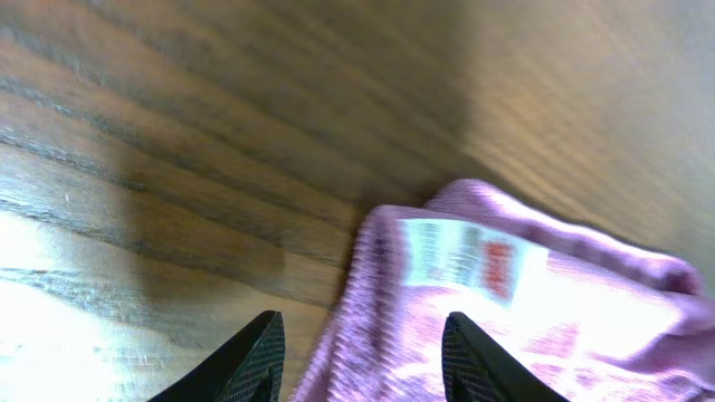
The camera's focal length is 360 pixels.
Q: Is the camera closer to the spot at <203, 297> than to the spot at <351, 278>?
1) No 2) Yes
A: 2
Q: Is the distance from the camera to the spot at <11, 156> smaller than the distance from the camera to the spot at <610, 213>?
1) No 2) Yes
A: 2
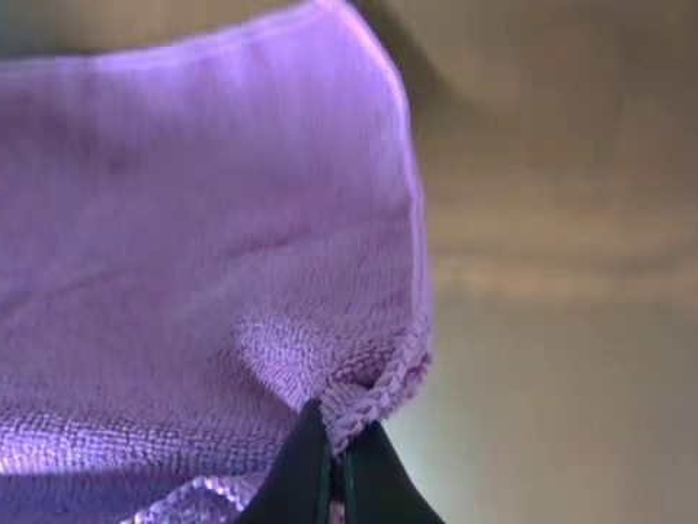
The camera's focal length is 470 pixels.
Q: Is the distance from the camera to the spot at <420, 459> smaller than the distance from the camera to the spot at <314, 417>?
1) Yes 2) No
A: 2
